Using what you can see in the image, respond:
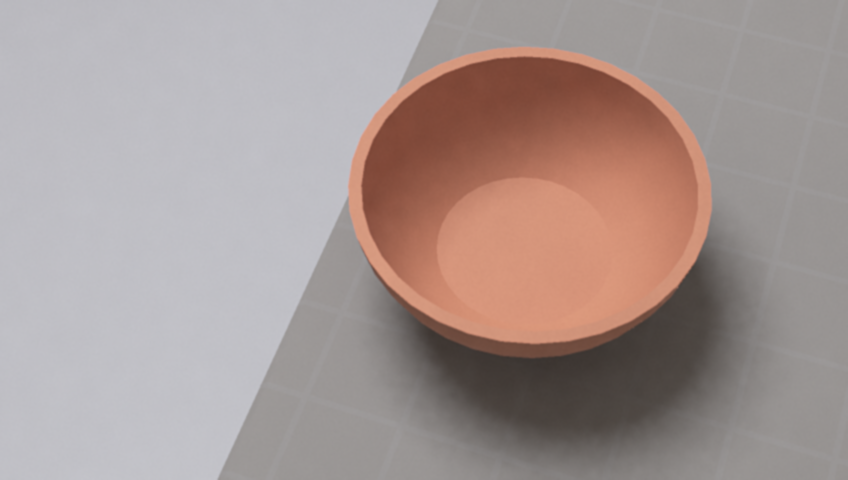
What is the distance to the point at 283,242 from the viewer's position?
4.735 feet

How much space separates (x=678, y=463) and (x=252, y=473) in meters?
0.10

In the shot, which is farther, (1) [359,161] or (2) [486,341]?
(1) [359,161]

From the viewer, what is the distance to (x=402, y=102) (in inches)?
13.61

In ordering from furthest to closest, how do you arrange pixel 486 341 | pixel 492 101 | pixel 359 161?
pixel 492 101 → pixel 359 161 → pixel 486 341

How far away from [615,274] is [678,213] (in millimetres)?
21

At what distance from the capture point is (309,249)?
1438 mm

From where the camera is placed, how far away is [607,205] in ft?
1.18

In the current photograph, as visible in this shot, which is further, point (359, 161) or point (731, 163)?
point (731, 163)

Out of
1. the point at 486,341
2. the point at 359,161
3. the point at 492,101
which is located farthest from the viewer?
the point at 492,101

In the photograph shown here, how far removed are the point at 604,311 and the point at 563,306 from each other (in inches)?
0.41

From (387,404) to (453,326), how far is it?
3.5 cm

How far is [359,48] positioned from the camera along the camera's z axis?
1581 mm

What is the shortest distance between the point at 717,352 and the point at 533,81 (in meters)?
0.08

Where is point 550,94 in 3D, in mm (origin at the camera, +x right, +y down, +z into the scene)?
(31, -36, 359)

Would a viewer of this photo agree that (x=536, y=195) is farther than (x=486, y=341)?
Yes

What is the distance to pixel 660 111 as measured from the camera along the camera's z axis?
1.123 feet

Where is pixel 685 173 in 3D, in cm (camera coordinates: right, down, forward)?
(6.1, -1.6, 33.8)

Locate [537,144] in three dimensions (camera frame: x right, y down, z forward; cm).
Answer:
(2.9, -2.4, 36.4)

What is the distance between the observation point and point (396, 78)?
1.56 metres

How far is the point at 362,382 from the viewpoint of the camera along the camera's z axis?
339 mm

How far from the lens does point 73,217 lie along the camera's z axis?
1.46m
